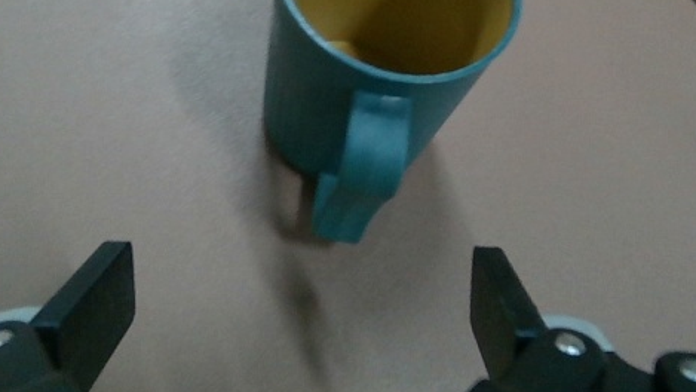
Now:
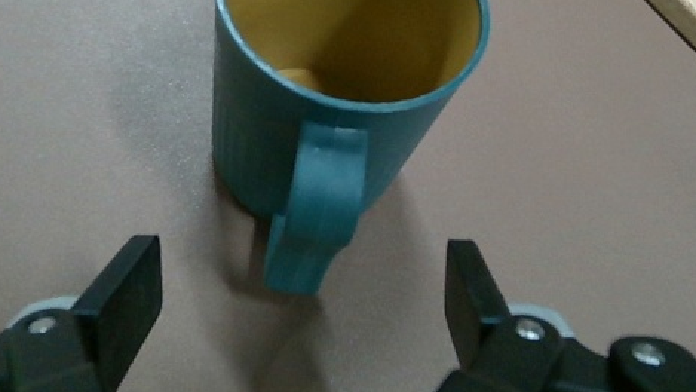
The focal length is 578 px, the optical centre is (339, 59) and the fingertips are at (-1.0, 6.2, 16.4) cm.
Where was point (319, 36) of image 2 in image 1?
[365, 12]
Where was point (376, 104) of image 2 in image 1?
[417, 76]
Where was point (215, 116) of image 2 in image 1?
[270, 83]
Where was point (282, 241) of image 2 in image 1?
[334, 194]
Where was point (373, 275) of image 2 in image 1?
[408, 228]
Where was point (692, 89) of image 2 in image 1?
out of view
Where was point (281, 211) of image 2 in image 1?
[329, 169]
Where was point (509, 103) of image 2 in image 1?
[539, 76]
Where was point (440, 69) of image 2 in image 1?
[474, 44]
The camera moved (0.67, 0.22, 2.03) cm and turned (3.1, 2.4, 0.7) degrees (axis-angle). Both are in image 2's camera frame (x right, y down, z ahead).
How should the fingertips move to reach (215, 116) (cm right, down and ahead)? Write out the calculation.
Match in image 1: (270, 83)
Lens distortion: small
With the camera's turn undone = (270, 83) rotated by (-3.1, -2.4, -0.7) degrees = (245, 116)
Disparity in x = 245 - 215 = 30 px
Pixels from centre = 245 - 339 = -94 px
Depth = (focal length * move right - pixels from centre * move ahead) / disparity = (578 * 0.67 - (-94) * 2.03) / 30 = (387.26 - (-190.82)) / 30 = 578.08 / 30 = 19.3 cm
Right of the camera = (x - centre x) * depth / focal length = (215 - 339) * 19.3 / 578 = -4.1 cm
Down from the camera = (y - centre y) * depth / focal length = (116 - 59) * 19.3 / 578 = 1.9 cm
From the fingertips = (right, down, depth) - fingertips = (-4.1, 1.9, 19.3) - (-1.0, 6.2, 16.4) = (-3.1, -4.3, 2.9) cm
Between the fingers? no
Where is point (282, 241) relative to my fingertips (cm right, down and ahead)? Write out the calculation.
Match in image 1: (334, 194)
Lens distortion: small
With the camera's turn undone = (334, 194) rotated by (-3.1, -2.4, -0.7) degrees = (311, 228)
Disparity in x = 311 - 282 = 29 px
Pixels from centre = 311 - 339 = -28 px
Depth = (focal length * move right - pixels from centre * move ahead) / disparity = (578 * 0.67 - (-28) * 2.03) / 29 = (387.26 - (-56.84)) / 29 = 444.1 / 29 = 15.3 cm
Right of the camera = (x - centre x) * depth / focal length = (282 - 339) * 15.3 / 578 = -1.5 cm
Down from the camera = (y - centre y) * depth / focal length = (241 - 59) * 15.3 / 578 = 4.8 cm
From the fingertips = (right, down, depth) - fingertips = (-1.5, 4.8, 15.3) - (-1.0, 6.2, 16.4) = (-0.5, -1.4, -1.1) cm
Between the fingers? maybe
